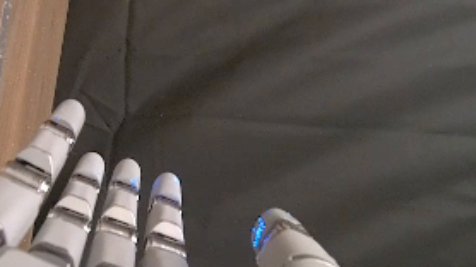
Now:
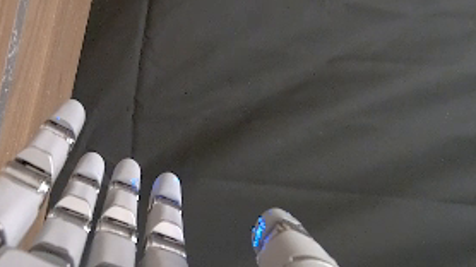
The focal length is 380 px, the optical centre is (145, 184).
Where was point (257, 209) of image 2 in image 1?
[248, 146]
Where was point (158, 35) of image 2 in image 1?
out of view
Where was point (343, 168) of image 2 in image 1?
[330, 103]
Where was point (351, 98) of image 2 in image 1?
[338, 33]
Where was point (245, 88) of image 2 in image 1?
[235, 26]
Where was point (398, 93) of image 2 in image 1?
[383, 26]
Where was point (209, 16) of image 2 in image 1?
out of view
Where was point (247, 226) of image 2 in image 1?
[239, 163]
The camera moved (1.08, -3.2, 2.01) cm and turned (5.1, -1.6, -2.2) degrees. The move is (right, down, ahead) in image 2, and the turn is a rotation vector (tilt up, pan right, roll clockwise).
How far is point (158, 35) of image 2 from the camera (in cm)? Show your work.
Match in image 1: out of view, so can't triangulate
Estimated depth ≈ 58.4 cm
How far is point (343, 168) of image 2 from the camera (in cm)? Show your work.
Match in image 1: (330, 103)
Lens distortion: small, but non-square pixels can throw off triangulation
Estimated depth ≈ 60.9 cm
